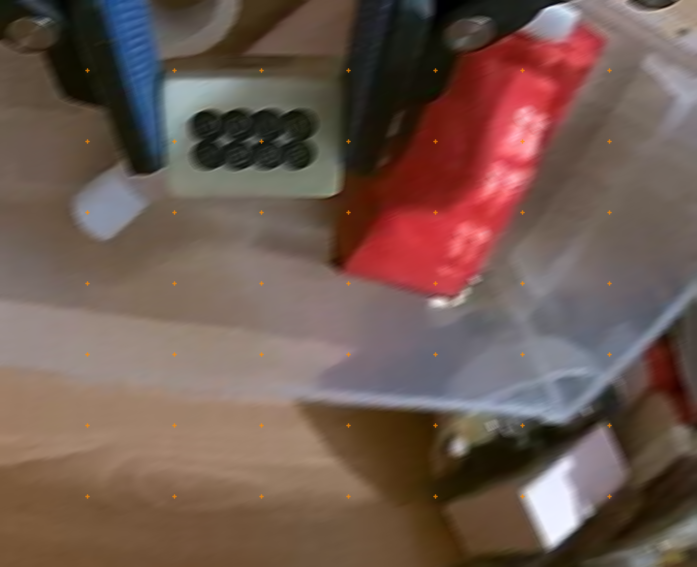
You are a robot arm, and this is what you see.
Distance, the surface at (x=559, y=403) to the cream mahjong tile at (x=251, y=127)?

0.209 metres.

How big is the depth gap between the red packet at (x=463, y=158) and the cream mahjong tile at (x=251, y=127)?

0.114 metres.

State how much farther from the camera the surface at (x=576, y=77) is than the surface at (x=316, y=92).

0.109 metres.

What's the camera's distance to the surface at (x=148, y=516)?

0.275 metres.

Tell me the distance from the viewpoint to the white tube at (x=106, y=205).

0.209 metres.

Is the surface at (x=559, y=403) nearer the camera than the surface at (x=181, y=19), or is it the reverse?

The surface at (x=181, y=19).

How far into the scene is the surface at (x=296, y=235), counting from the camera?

0.265 metres.

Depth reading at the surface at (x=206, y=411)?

0.325 metres.

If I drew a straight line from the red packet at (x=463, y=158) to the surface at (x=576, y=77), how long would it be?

0.055 metres.

